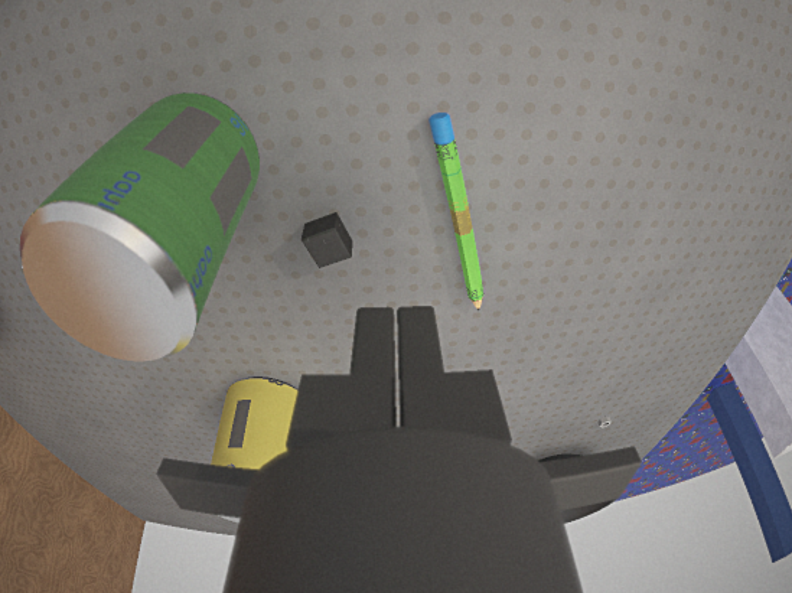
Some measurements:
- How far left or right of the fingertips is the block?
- left: 35 mm
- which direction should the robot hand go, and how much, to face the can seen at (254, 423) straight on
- left: 103 mm / down: 154 mm
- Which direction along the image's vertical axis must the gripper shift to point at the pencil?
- up
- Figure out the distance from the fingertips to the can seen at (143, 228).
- 89 mm
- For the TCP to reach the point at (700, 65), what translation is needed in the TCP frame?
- right: 171 mm / up: 106 mm / forward: 84 mm
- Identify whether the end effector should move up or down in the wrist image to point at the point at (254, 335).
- down
